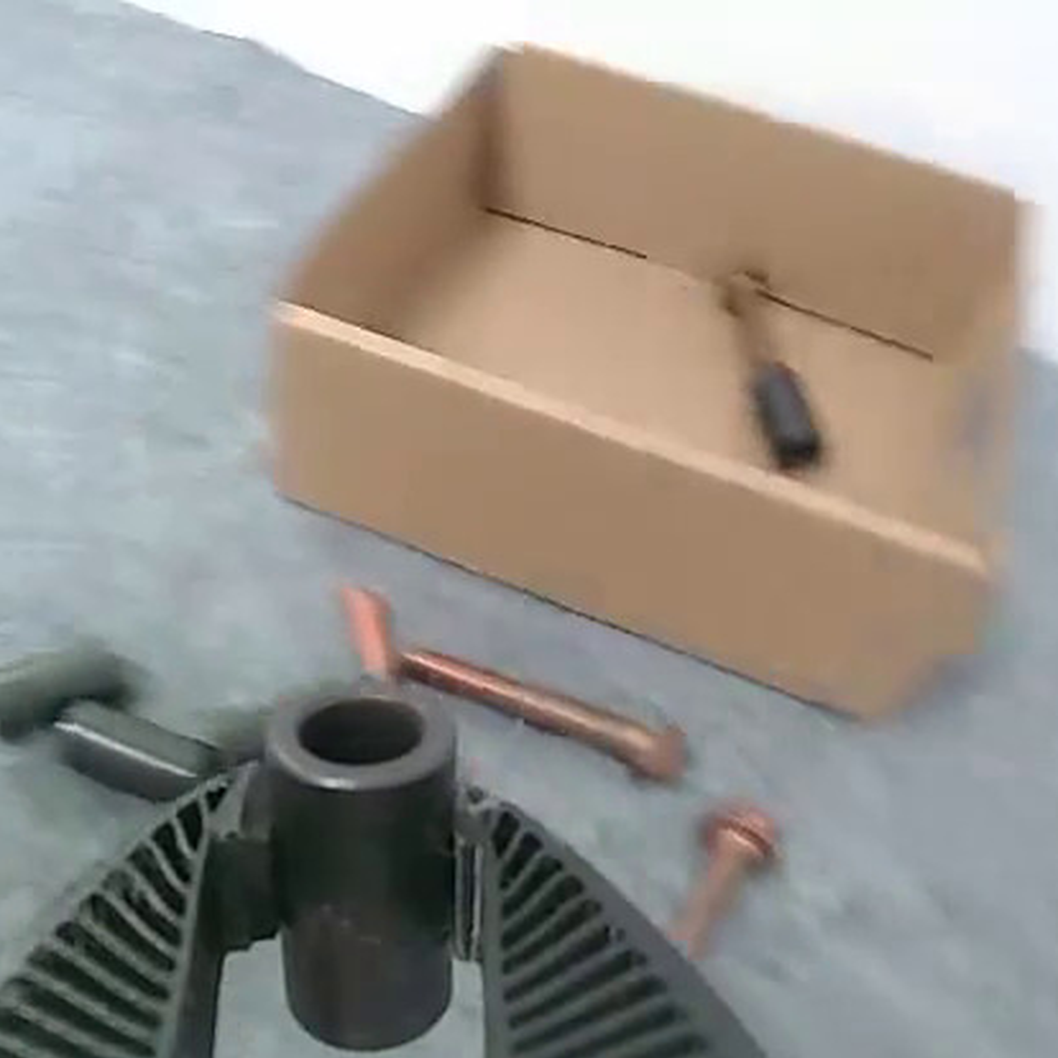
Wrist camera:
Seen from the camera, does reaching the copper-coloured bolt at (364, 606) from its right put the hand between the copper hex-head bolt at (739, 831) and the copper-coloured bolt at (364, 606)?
yes
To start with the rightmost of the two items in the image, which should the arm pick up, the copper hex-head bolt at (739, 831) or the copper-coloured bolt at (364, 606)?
the copper hex-head bolt
